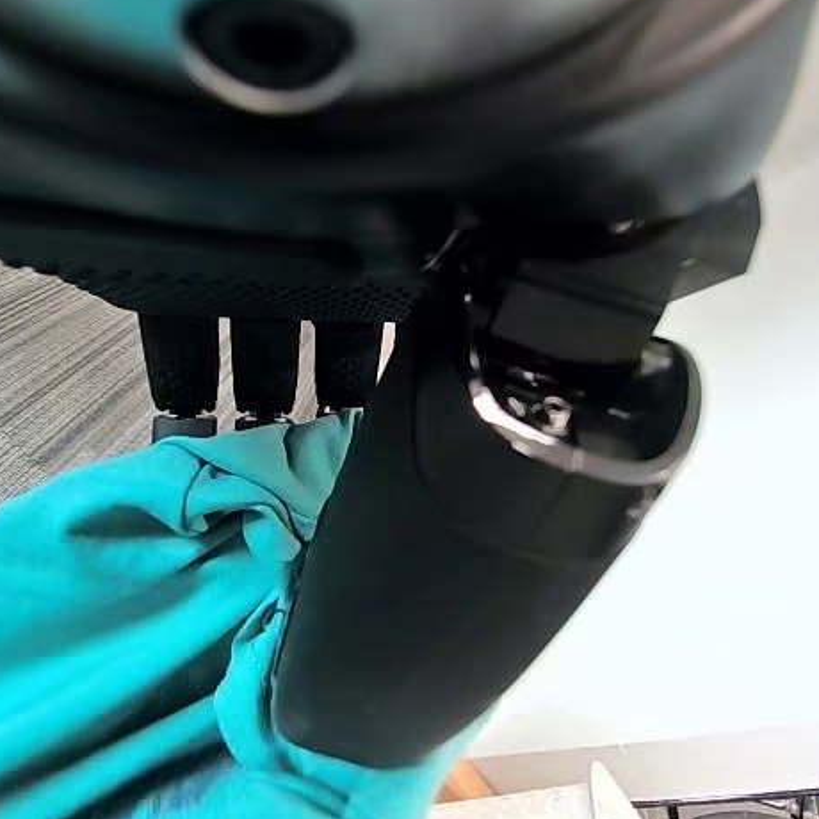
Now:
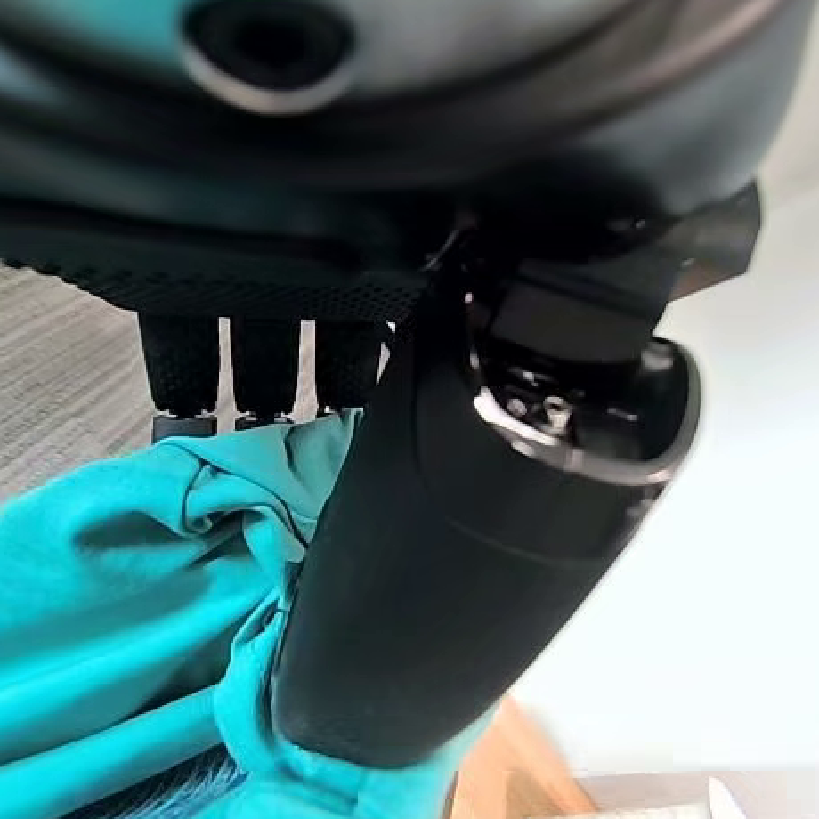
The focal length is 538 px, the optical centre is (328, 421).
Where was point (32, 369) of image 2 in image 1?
out of view
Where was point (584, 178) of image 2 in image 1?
on the gripper
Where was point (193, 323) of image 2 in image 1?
on the gripper
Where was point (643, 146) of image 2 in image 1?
on the gripper
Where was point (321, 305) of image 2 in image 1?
on the gripper
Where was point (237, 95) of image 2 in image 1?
on the gripper
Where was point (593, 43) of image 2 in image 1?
on the gripper
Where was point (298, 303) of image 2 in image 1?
on the gripper
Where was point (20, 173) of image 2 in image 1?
on the gripper
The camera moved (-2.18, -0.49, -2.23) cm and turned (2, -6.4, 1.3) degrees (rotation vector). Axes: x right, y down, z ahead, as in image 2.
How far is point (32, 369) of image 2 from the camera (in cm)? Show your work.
Match in image 1: out of view, so can't triangulate
Estimated depth ≈ 66.0 cm
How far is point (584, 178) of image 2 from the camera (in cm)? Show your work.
Match in image 1: it moves with the camera, so can't triangulate
Estimated depth ≈ 5.1 cm
